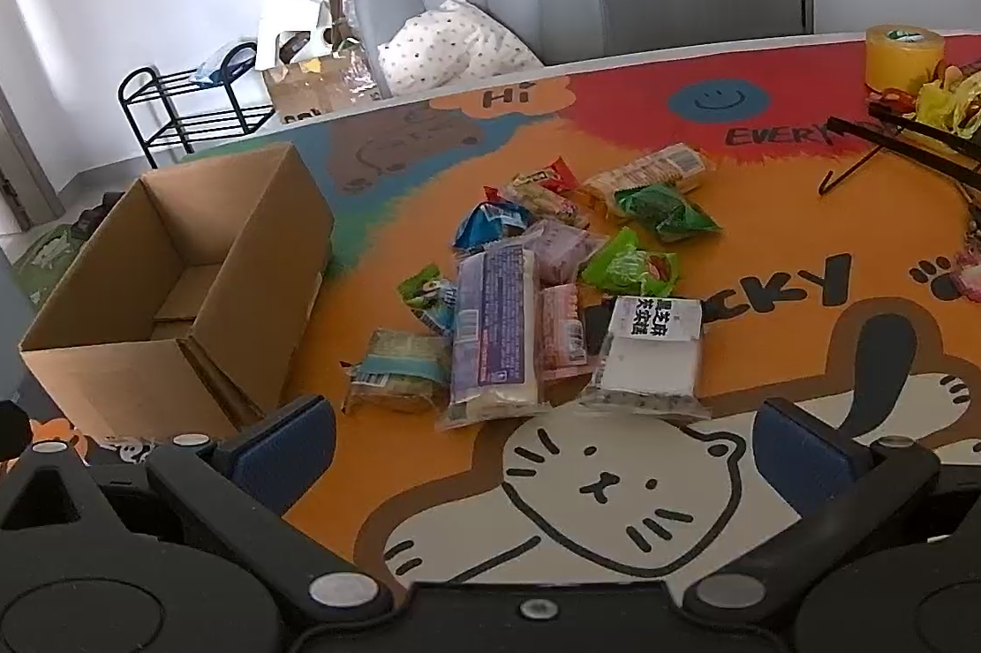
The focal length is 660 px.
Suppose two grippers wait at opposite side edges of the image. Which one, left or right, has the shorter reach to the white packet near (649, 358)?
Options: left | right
right
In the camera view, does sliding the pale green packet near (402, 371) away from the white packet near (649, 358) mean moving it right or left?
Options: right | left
left
